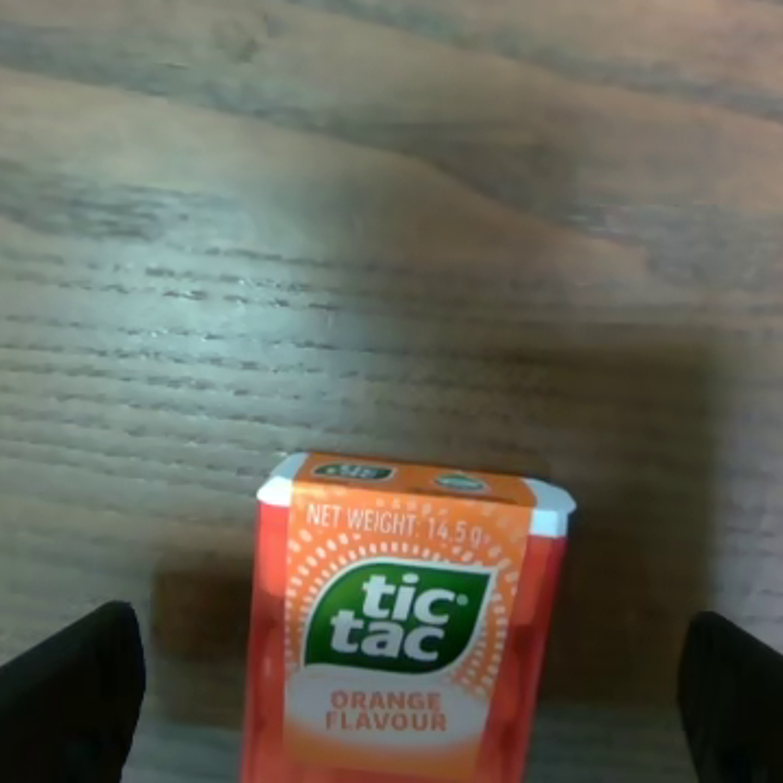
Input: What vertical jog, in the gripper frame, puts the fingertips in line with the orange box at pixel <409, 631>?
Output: 1.0 cm up
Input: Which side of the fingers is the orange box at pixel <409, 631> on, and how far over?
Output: 0.2 cm to the right
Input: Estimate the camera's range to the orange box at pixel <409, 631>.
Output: 8.7 cm
